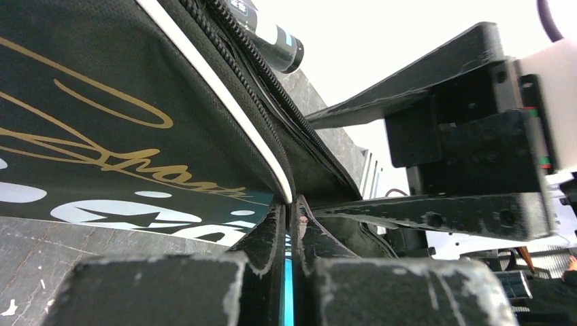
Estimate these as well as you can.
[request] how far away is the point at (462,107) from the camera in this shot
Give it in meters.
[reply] 0.16m
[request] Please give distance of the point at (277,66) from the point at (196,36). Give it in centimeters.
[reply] 45cm
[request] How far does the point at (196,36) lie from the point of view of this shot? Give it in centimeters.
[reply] 8cm
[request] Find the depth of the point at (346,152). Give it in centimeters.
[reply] 71cm
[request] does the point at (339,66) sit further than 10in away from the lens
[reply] Yes
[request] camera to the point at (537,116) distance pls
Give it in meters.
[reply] 0.14m
